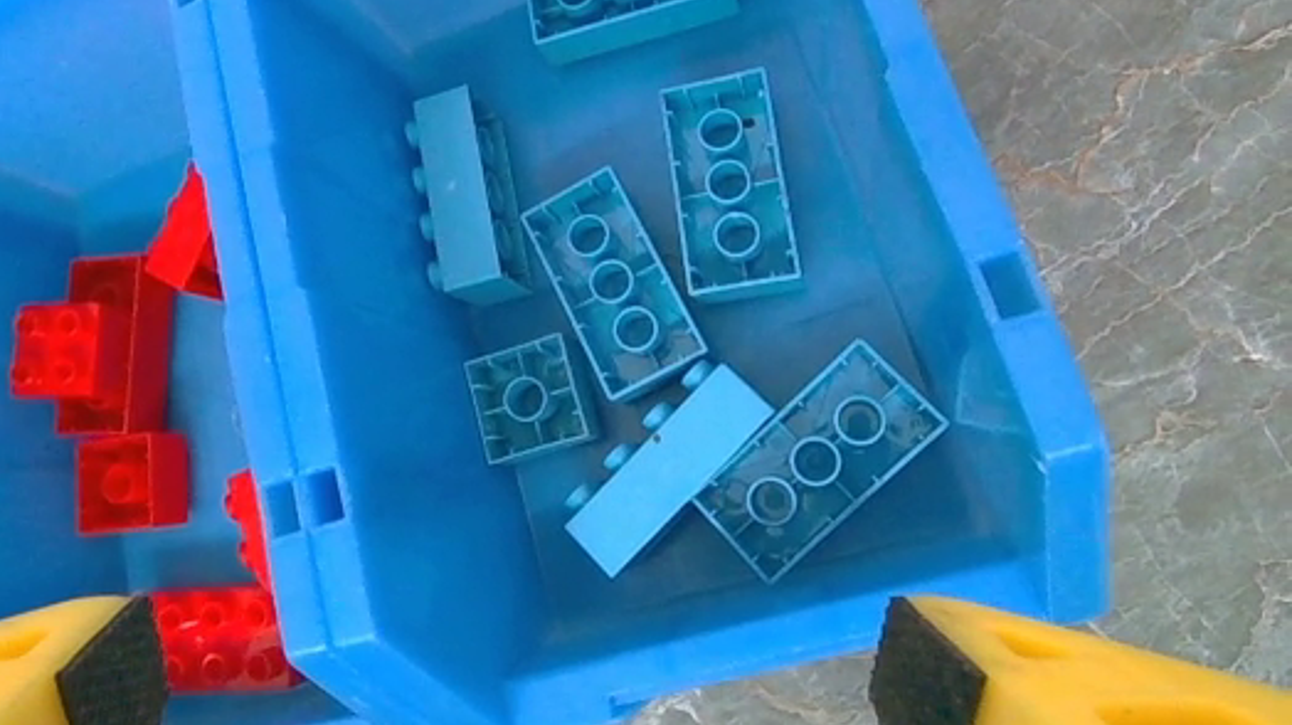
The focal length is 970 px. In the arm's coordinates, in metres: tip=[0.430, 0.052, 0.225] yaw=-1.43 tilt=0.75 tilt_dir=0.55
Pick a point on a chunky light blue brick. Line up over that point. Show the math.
Chunky light blue brick: at (856, 427)
Spot straight below the gripper: (748, 546)
Offset right in the image ≈ 0.030 m
Offset up in the image ≈ 0.030 m
Image right, in the arm's axes = (cos(yaw), sin(yaw)) = (cos(-1.43), sin(-1.43)) = (0.140, -0.990)
Image up, in the arm's axes = (-sin(yaw), cos(yaw)) = (0.990, 0.140)
Move = offset right × image right + offset up × image up = 0.030 × (0.140, -0.990) + 0.030 × (0.990, 0.140) = (0.034, -0.025) m
Target = tip + move = (0.430, 0.052) + (0.034, -0.025) = (0.464, 0.027) m
Length of the move = √(0.034² + (-0.025)²) = 0.042 m
Lined up before moving (within 0.02 m)? 0.042 ≥ 0.02, so no
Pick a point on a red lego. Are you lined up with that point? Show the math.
Red lego: at (134, 477)
Spot straight below the gripper: (748, 546)
Offset right in the image ≈ -0.202 m
Offset up in the image ≈ 0.020 m
Image right, in the arm's axes = (cos(yaw), sin(yaw)) = (cos(-1.43), sin(-1.43)) = (0.140, -0.990)
Image up, in the arm's axes = (-sin(yaw), cos(yaw)) = (0.990, 0.140)
Move = offset right × image right + offset up × image up = -0.202 × (0.140, -0.990) + 0.020 × (0.990, 0.140) = (-0.008, 0.203) m
Target = tip + move = (0.430, 0.052) + (-0.008, 0.203) = (0.422, 0.255) m
Length of the move = √((-0.008)² + 0.203²) = 0.203 m
Lined up (within 0.02 m)? 0.203 ≥ 0.02, so no
